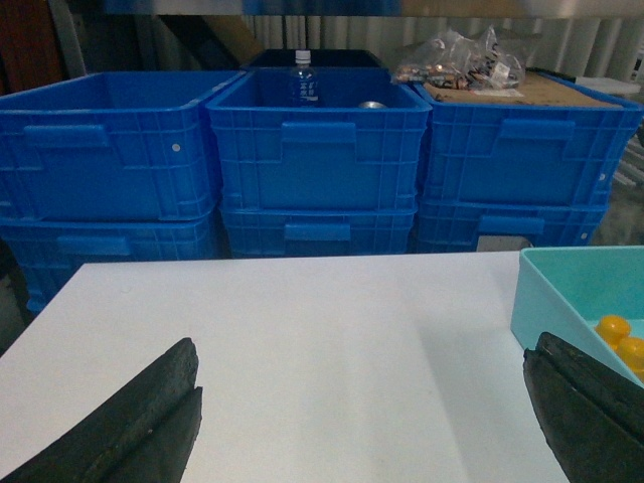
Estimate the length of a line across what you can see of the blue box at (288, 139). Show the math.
True size ≈ 28.8 cm
Edges: (217, 139), (420, 139)
Size in pixels = 420 − 217 = 203 px
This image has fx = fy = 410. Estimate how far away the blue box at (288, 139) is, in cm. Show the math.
Distance = focal length × true size ÷ size in pixels = 410 × 28.8 ÷ 203 = 58.2 cm
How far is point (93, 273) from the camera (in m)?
0.573
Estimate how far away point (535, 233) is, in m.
0.683
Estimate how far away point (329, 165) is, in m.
0.596
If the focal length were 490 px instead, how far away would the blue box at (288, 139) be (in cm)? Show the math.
Distance = focal length × true size ÷ size in pixels = 490 × 28.8 ÷ 203 = 69.5 cm
